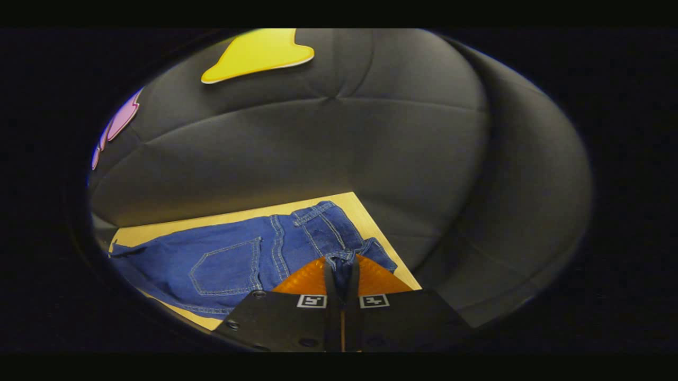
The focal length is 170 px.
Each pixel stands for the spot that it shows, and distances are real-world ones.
Prompt: How far apart, point to point, are pixel column 292, row 160 and pixel column 319, row 101?
Response: 117mm

Prompt: Tell me the distance between pixel column 483, row 223 and pixel column 322, row 168.
Response: 370mm

Prompt: What's the distance to pixel column 483, row 223 from the camera position?
Response: 267mm

Prompt: So how far away from us is pixel column 467, row 128 in this picture?
Response: 251mm

Prompt: camera to pixel column 319, row 101 longer than camera to pixel column 292, row 160? Answer yes or no.
Response: No

Prompt: Camera distance of pixel column 322, row 168?
Response: 293mm

